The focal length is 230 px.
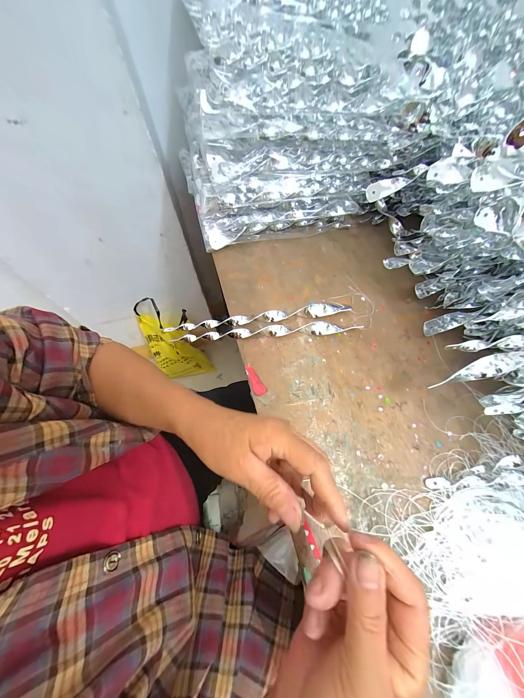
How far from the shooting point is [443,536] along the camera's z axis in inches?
9.23

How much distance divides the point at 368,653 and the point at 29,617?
20.6 centimetres

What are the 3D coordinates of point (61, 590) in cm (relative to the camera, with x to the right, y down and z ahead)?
(-14.4, 17.3, 16.3)

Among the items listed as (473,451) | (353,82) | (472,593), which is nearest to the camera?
(472,593)

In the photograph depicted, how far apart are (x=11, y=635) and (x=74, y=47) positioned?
65.6cm

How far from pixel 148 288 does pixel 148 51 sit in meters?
0.528

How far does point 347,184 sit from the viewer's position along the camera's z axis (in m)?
0.403

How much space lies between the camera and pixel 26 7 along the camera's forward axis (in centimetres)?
30.6

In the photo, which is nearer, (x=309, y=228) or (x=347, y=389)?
(x=347, y=389)

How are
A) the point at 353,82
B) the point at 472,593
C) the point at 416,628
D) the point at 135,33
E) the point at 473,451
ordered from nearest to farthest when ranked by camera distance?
the point at 416,628 < the point at 472,593 < the point at 473,451 < the point at 353,82 < the point at 135,33

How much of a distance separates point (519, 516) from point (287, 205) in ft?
1.766

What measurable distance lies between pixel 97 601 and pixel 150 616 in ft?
0.156

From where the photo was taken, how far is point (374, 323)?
14.36 inches

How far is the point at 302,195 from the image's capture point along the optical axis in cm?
39.6

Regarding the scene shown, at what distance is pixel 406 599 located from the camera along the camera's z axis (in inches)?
5.13

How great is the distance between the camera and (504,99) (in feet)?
0.963

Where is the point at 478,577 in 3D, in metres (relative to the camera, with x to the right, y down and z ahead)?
(0.210, 0.222, 0.219)

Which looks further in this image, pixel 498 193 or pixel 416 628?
pixel 498 193

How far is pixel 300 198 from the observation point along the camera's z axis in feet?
1.330

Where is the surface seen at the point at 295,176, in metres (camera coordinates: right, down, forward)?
(0.054, -0.283, 0.371)

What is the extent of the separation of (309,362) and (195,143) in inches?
16.90

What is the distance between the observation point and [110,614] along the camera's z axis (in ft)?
0.586

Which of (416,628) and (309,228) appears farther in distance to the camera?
(309,228)
